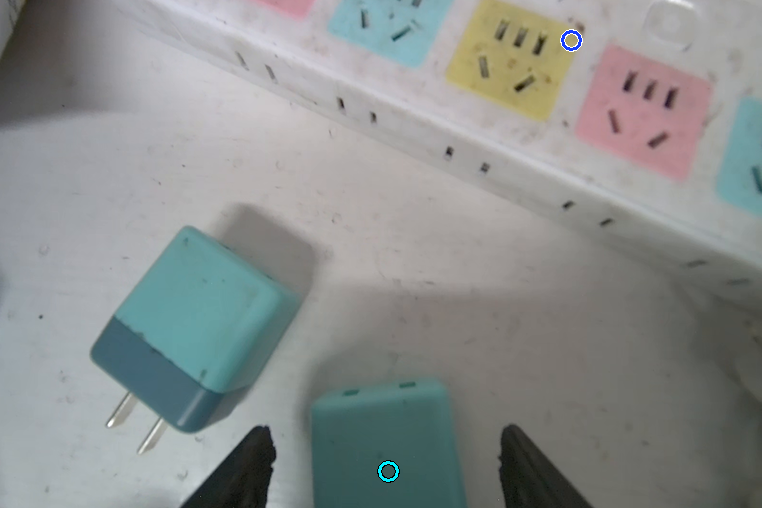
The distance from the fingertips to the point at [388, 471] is 0.9 cm.
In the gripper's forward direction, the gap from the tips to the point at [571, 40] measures 5.8 cm.
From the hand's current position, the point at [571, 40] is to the right.
